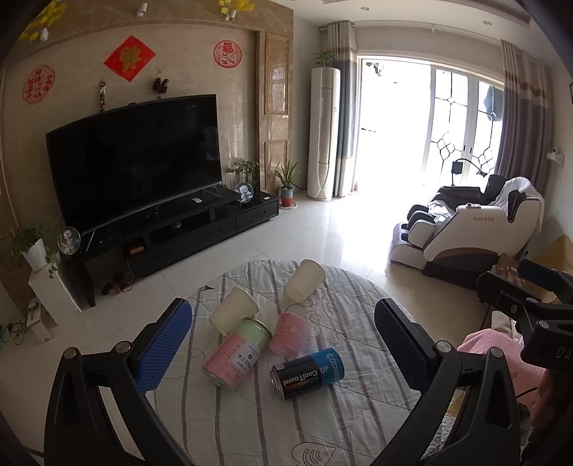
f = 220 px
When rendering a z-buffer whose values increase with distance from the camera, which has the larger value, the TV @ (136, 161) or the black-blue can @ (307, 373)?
the TV
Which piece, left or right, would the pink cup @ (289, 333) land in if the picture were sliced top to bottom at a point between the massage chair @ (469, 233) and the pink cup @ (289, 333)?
left
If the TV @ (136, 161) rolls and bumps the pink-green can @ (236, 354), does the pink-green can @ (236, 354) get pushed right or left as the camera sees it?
right
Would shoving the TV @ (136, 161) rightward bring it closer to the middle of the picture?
yes
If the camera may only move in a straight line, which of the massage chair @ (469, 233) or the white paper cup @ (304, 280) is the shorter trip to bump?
the white paper cup
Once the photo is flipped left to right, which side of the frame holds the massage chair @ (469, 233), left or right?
left
